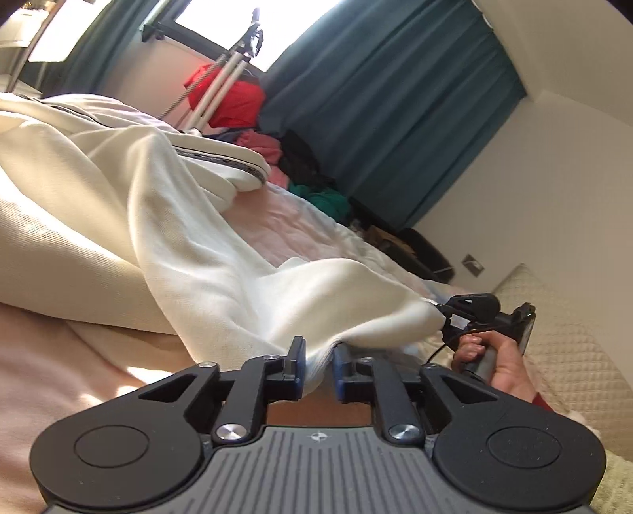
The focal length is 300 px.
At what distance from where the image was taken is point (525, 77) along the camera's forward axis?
60.80 inches

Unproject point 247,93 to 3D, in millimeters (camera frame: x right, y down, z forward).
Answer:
(-317, -810, 1088)

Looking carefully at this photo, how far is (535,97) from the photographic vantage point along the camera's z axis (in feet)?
5.40

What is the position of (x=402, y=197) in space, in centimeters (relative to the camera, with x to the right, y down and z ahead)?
(63.0, -59.9, 210.8)

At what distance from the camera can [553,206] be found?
1.40 m

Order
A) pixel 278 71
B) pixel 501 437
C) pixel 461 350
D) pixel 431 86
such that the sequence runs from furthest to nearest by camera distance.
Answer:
pixel 431 86
pixel 278 71
pixel 461 350
pixel 501 437

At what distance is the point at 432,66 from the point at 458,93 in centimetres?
32.6

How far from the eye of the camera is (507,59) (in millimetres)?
1490

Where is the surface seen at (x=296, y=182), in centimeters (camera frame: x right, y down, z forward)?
(-11.4, -46.3, 139.9)

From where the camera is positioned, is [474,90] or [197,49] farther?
[474,90]

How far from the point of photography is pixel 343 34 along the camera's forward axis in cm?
124.8

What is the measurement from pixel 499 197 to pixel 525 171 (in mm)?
301

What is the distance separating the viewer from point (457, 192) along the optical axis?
2.06 m

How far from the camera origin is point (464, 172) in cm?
206.2

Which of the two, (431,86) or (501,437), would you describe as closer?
(501,437)

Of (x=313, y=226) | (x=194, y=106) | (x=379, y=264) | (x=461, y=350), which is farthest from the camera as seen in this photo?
(x=194, y=106)

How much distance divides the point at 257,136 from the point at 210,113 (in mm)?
297

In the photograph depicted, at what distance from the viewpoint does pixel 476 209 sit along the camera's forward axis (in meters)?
1.88

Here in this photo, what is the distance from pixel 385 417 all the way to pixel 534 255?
1.89 metres

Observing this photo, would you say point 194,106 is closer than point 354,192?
Yes

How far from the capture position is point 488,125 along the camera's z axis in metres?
1.84

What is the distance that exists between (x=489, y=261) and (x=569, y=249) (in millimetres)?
554

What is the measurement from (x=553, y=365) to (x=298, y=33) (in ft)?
7.69
